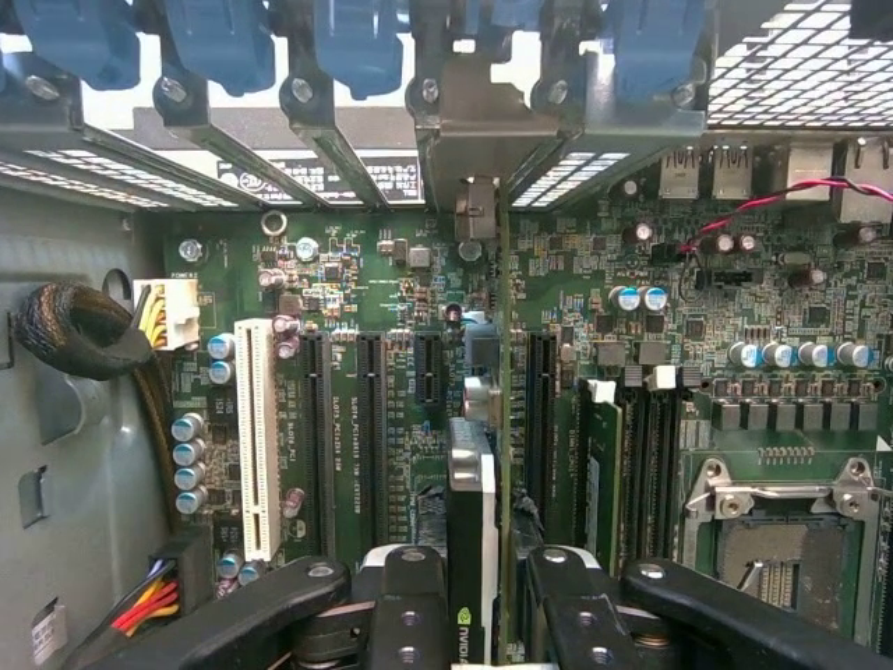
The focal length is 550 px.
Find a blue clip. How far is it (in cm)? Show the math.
Position in the image: (356, 42)
Edge pixels: (316, 50), (402, 50)
Apparent size = 402 - 316 = 86 px
Real size ≈ 1.2 cm
Depth = focal length * real size / apparent size = 550 * 1.2 / 86 = 7.7 cm
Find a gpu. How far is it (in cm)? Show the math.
Position in the image: (473, 510)
Edge pixels: (446, 540), (498, 539)
Apparent size = sqrt((498 - 446)^2 + (540 - 539)^2) = 52 px
Real size ≈ 1.3 cm
Depth = focal length * real size / apparent size = 550 * 1.3 / 52 = 13.8 cm
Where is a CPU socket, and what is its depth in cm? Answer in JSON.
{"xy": [789, 518], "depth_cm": 20.9}
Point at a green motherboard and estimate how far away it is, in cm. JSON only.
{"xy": [364, 279], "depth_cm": 19.9}
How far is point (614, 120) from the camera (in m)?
0.089
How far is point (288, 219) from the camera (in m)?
0.196
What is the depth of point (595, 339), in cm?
20.2
